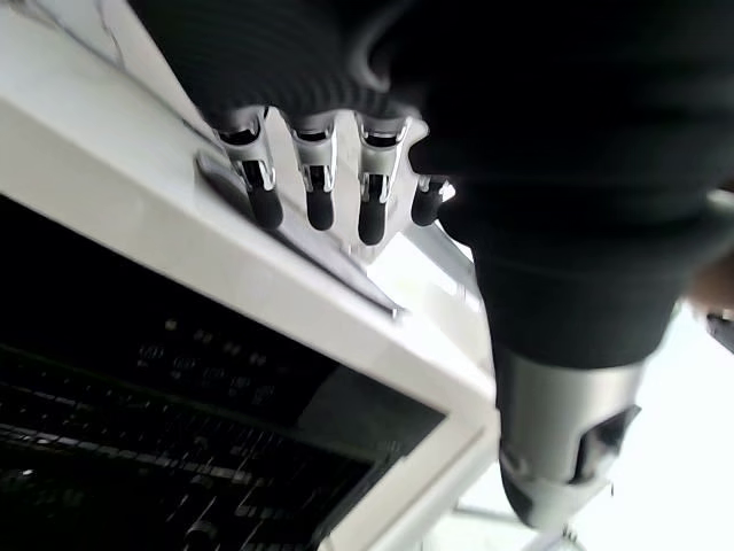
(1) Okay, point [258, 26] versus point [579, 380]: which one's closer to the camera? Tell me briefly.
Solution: Looks like point [258, 26].
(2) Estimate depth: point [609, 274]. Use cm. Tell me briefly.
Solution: 9.1 cm from the camera.
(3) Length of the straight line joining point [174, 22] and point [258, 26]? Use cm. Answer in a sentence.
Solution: My estimate is 2.1 cm.
